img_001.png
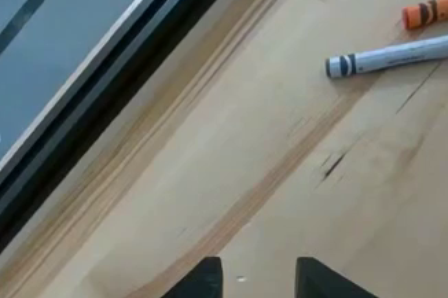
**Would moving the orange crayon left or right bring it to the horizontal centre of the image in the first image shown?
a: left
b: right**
a: left

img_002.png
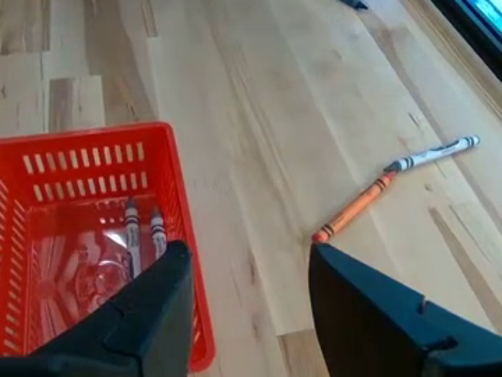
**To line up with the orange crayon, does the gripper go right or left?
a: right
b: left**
a: right

